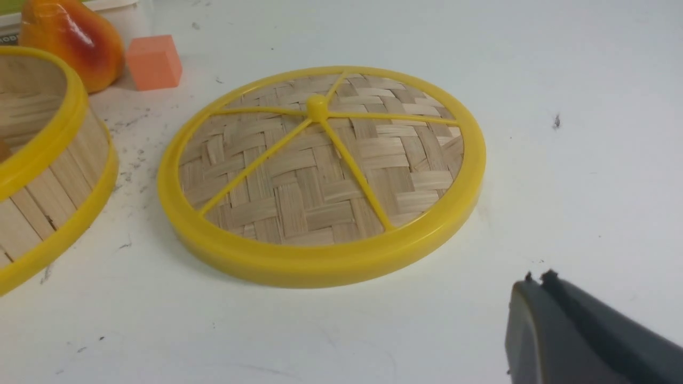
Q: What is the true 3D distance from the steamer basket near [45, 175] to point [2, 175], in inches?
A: Approximately 1 in.
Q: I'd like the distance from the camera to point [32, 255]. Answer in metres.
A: Approximately 0.29 m.
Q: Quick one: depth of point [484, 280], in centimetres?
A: Approximately 27 cm.
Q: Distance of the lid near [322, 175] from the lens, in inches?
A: Approximately 12 in.
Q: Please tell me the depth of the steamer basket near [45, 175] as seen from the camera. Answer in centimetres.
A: Approximately 29 cm.
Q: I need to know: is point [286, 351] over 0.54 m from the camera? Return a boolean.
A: False
